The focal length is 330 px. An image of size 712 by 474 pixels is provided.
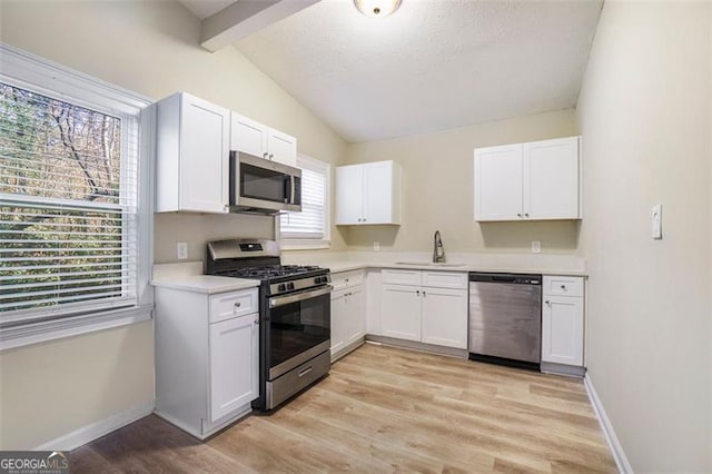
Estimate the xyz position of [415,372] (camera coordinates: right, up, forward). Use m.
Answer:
(0.53, -1.20, 2.95)

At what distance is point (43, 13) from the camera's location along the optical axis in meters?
1.79

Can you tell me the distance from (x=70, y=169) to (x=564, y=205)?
3781 mm

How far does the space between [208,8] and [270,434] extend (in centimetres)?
300

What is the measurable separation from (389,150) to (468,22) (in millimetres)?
1987

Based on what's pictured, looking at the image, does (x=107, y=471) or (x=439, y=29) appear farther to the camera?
(x=439, y=29)

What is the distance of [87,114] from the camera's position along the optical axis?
202 cm

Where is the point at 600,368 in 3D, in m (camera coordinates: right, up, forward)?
(1.65, -0.89, 2.26)

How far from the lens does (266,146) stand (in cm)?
280

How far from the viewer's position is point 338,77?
3207 mm

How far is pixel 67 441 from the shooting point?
1877 mm

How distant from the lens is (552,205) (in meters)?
3.15

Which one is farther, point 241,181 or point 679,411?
point 241,181

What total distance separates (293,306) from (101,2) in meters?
2.25

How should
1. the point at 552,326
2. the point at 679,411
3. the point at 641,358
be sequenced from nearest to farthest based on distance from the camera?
the point at 679,411
the point at 641,358
the point at 552,326

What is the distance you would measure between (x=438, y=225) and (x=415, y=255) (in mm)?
465

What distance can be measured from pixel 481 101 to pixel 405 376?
2.76 m

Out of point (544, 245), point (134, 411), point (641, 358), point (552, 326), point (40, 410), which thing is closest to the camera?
point (641, 358)

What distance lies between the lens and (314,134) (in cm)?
393

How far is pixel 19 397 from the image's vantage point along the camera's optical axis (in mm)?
1717

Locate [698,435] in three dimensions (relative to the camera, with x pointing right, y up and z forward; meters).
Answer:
(1.03, -0.60, 1.01)

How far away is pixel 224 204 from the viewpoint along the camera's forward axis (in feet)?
8.00

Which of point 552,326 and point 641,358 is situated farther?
point 552,326
